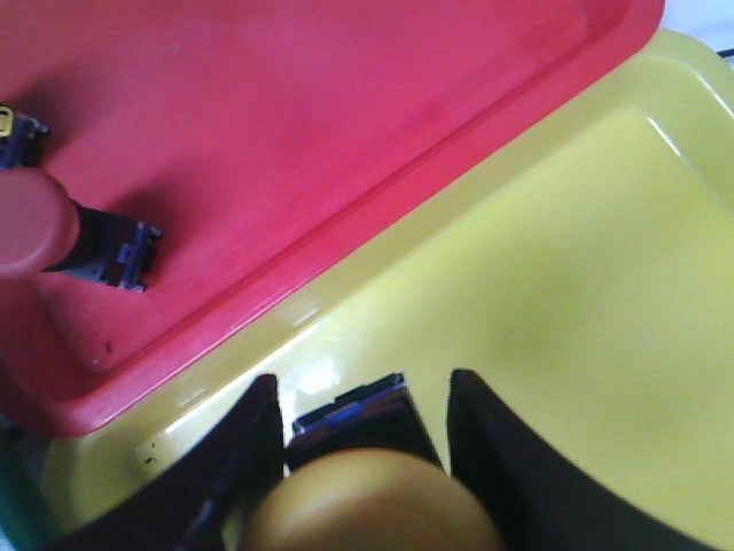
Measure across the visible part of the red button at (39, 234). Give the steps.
Actual size ≈ 3.6 cm
Opposite edges: (39, 170), (39, 270)
Size in pixels = 270 - 170 = 100 px
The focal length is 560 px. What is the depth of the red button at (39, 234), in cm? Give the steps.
Distance from the camera = focal length * actual size / size in pixels = 560 * 3.6 / 100 = 20.2 cm
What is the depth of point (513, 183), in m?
0.267
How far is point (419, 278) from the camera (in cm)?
26.3
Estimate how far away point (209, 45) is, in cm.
29.1
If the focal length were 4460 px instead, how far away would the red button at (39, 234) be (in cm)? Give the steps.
Distance from the camera = focal length * actual size / size in pixels = 4460 * 3.6 / 100 = 160.6 cm
